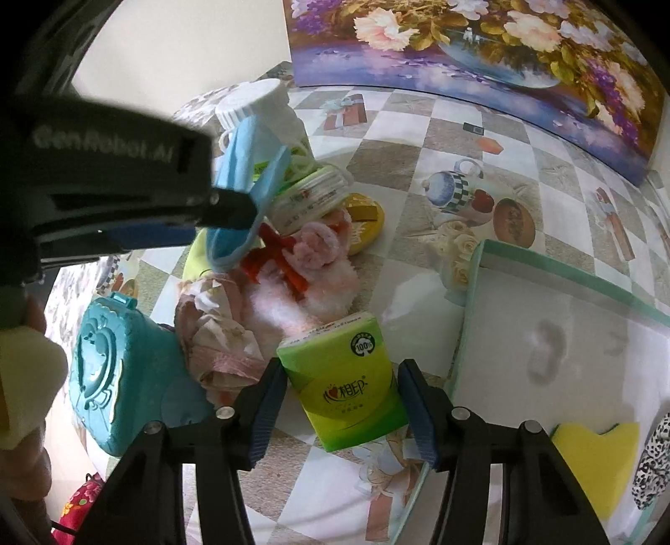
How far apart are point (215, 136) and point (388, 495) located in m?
0.43

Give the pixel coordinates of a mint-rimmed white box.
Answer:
(565,336)

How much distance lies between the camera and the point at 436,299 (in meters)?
0.16

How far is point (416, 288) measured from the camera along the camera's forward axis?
0.16 meters

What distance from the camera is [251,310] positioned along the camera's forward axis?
0.439ft

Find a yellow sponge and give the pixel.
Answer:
(595, 457)

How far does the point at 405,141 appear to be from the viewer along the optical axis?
0.22 meters

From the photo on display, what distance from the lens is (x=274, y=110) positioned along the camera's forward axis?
130mm

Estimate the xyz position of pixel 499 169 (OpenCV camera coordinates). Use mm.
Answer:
(152, -120, 188)

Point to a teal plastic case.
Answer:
[113,373]

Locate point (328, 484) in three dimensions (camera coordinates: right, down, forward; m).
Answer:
(-0.007, 0.115, 0.126)

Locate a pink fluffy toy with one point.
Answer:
(310, 277)

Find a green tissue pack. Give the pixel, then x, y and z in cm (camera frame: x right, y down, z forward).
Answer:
(348, 382), at (0.4, 3.8, 10.9)

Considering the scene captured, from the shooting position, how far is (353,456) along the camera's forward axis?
5.17 inches

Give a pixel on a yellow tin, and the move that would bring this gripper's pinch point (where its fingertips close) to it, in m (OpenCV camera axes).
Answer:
(364, 218), offset (0.016, -0.089, 0.042)

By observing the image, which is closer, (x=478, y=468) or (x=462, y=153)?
(x=478, y=468)

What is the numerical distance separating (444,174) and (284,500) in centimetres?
28.0

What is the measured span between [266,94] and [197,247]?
5.25 inches

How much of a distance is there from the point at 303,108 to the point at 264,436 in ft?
1.20

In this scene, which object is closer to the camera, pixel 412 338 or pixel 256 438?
pixel 256 438

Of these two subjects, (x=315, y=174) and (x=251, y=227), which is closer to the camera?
(x=251, y=227)

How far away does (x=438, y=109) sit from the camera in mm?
237

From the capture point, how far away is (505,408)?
121mm
